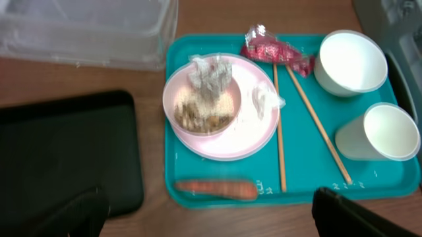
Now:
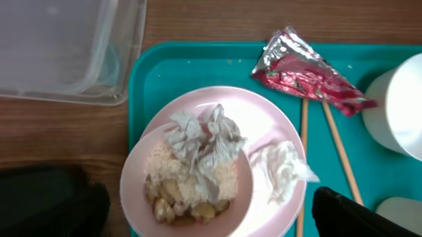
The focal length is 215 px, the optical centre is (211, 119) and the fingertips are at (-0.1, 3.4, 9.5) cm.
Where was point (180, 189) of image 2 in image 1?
[198, 108]
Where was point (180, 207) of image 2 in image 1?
[197, 121]
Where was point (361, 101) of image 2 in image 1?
[307, 60]
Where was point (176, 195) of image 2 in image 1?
[195, 112]
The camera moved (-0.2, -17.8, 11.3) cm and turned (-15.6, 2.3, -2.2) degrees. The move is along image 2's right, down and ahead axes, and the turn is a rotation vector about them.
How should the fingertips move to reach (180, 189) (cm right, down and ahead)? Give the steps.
In image 1: (198, 108)
Lens distortion: small
Without the rotation = (198, 108) rotated by (15.6, -2.3, 2.2) degrees = (190, 46)
Parallax in y = 46 - 189 = -143 px
Pixels from centre = 46 - 119 = -73 px
Depth = (focal length · move down - pixels from centre · move ahead) / parallax = (215 · (-17.8) - (-73) · 11.3) / (-143) = (-3827 - (-824.9)) / (-143) = -3002.1 / (-143) = 21.0 cm
Right of the camera = (x - centre x) · depth / focal length = (180 - 211) · 21.0 / 215 = -3.0 cm
Down from the camera = (y - centre y) · depth / focal length = (189 - 119) · 21.0 / 215 = 6.8 cm
Offset = (right, down, depth) - fingertips = (-3.0, 6.8, 21.0) - (-0.1, 3.4, 9.5) = (-2.9, 3.4, 11.5) cm
Is that point where the fingertips would close? no
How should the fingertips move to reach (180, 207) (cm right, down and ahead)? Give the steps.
In image 1: (197, 121)
Lens distortion: small
Without the rotation = (197, 121) rotated by (15.6, -2.3, 2.2) degrees = (189, 60)
Parallax in y = 60 - 207 = -147 px
Pixels from centre = 60 - 119 = -59 px
Depth = (focal length · move down - pixels from centre · move ahead) / parallax = (215 · (-17.8) - (-59) · 11.3) / (-147) = (-3827 - (-666.7)) / (-147) = -3160.3 / (-147) = 21.5 cm
Right of the camera = (x - centre x) · depth / focal length = (180 - 211) · 21.5 / 215 = -3.1 cm
Down from the camera = (y - centre y) · depth / focal length = (207 - 119) · 21.5 / 215 = 8.8 cm
Offset = (right, down, depth) - fingertips = (-3.1, 8.8, 21.5) - (-0.1, 3.4, 9.5) = (-3.0, 5.4, 12.0) cm
Is that point where the fingertips would close? no
